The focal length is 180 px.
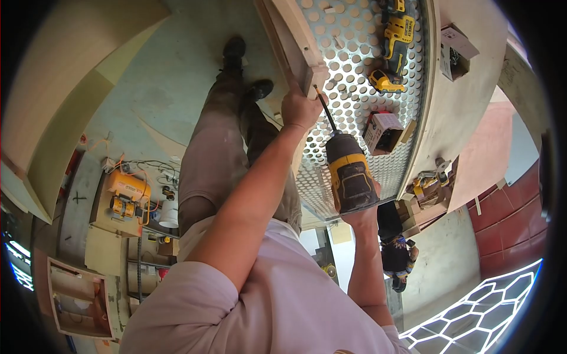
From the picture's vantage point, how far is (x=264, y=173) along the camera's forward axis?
1.025 ft

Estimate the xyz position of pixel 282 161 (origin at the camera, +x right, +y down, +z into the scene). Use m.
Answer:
(0.012, -0.025, 0.339)

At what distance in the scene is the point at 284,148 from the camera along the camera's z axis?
0.353m

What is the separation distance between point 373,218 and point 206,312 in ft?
0.950

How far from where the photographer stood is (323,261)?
4.188 metres

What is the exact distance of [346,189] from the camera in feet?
0.740

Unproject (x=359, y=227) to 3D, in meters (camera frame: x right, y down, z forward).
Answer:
(0.147, 0.092, 0.284)

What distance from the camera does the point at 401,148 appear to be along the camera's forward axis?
2.191 feet

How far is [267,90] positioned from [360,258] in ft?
3.095

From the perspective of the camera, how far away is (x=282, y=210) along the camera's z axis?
486mm

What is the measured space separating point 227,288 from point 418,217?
81.95 inches

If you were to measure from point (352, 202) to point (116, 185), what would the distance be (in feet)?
6.149

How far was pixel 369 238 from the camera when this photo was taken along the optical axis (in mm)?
285

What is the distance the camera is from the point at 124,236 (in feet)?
5.874

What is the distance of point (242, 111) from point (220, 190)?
554mm

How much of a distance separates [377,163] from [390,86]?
49.8cm

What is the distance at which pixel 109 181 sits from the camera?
3.870 feet

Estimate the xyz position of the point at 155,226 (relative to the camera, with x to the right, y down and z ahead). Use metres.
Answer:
(-1.850, 0.804, 2.283)
